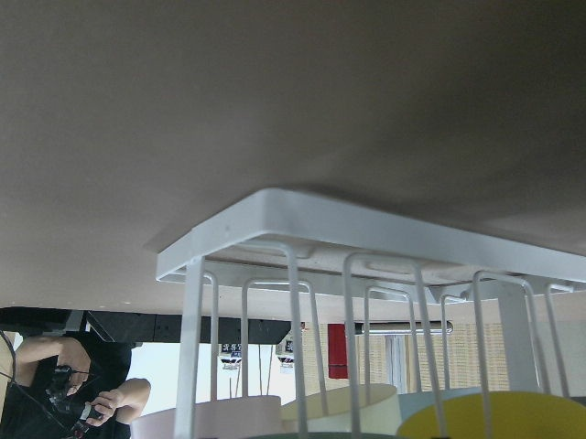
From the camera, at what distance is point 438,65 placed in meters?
0.07

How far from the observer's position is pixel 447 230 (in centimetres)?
17.0

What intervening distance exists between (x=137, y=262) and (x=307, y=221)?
0.16 metres

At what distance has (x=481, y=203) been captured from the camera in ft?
0.47

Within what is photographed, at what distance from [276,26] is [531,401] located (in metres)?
0.19

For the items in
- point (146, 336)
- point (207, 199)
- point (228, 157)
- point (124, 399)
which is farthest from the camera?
point (124, 399)

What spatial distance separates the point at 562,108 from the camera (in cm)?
8.6

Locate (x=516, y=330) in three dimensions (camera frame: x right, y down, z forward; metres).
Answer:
(0.143, 0.070, 0.273)

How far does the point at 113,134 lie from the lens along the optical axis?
100 mm

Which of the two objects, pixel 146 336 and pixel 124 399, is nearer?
pixel 146 336

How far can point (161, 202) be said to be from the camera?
14.8 centimetres

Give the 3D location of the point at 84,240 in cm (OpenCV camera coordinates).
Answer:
(-10.2, 0.9, 20.8)

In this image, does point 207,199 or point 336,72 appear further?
point 207,199

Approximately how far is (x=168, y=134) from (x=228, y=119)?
0.02 metres

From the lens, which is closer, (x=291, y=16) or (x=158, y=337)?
(x=291, y=16)

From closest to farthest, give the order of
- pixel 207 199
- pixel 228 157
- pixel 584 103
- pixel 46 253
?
1. pixel 584 103
2. pixel 228 157
3. pixel 207 199
4. pixel 46 253

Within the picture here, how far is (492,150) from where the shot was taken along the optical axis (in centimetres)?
10.5

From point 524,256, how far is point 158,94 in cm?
17.4

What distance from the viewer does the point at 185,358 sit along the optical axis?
0.545 feet

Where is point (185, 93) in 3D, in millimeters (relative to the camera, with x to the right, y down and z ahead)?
(-21, -25, 83)

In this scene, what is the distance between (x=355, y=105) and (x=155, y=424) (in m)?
0.17

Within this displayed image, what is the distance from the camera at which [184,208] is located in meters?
0.15

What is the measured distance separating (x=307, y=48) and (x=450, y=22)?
22 mm
